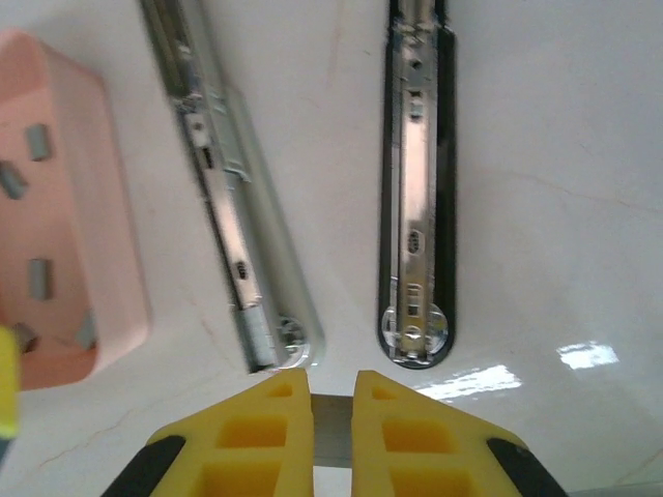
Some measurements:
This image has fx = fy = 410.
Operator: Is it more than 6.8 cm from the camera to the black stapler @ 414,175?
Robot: Yes.
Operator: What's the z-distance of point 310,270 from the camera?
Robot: The camera is 8.2 in from point 310,270.
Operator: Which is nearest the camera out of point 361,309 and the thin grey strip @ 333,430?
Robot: Should be the thin grey strip @ 333,430.
